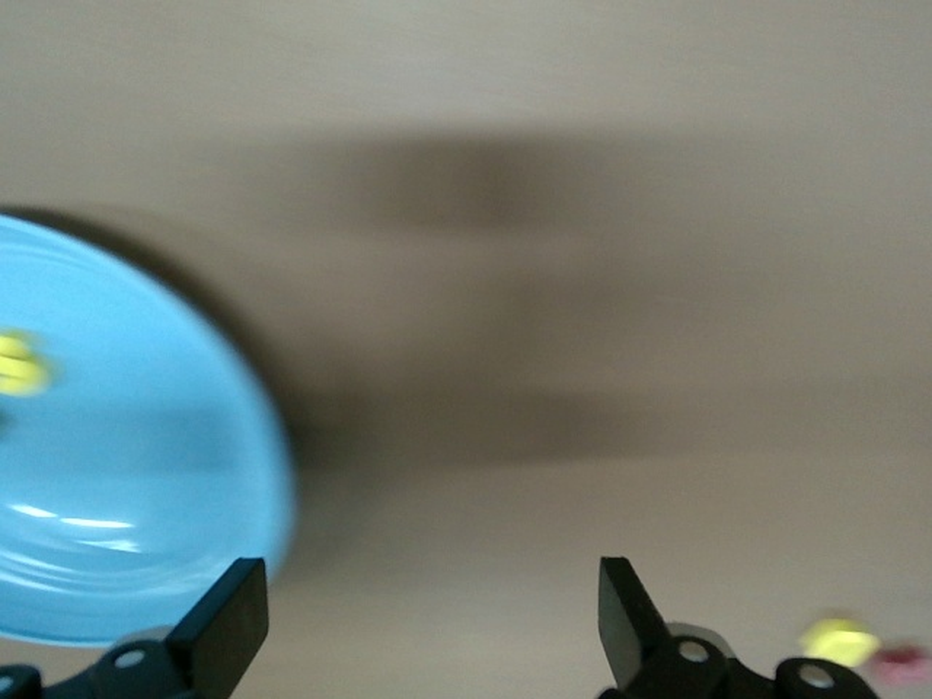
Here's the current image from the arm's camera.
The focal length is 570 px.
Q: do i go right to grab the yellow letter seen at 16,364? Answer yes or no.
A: no
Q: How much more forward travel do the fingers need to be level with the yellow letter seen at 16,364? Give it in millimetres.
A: 55 millimetres
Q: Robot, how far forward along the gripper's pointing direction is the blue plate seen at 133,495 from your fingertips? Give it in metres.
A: 0.078 metres
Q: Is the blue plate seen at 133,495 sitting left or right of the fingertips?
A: left
